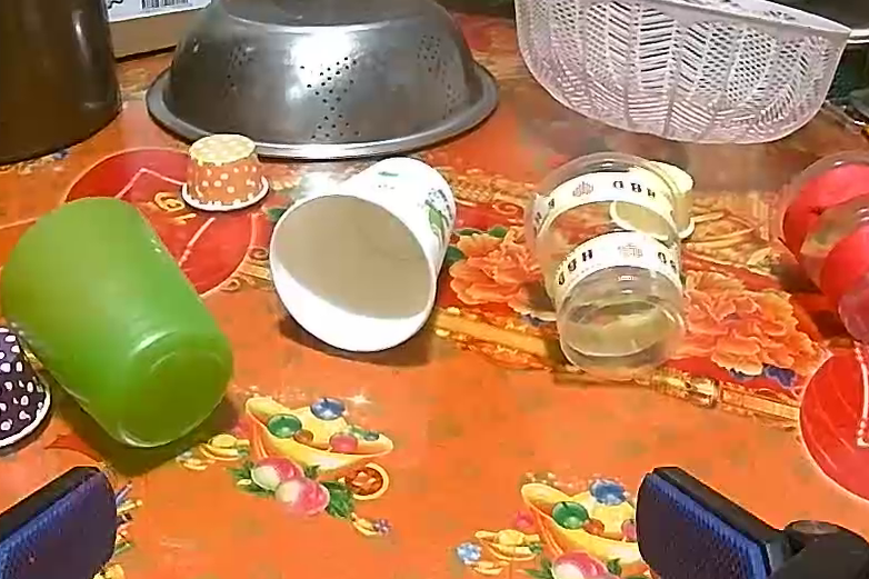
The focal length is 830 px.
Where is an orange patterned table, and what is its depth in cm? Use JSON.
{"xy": [442, 499], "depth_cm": 29.0}
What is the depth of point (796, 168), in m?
0.521
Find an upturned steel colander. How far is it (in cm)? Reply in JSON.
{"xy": [326, 71], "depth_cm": 51.4}
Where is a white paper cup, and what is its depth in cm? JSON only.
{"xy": [365, 255], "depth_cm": 33.3}
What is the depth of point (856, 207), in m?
0.350
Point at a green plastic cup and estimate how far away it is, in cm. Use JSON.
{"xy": [115, 321], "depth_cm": 27.8}
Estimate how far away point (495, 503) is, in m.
0.290
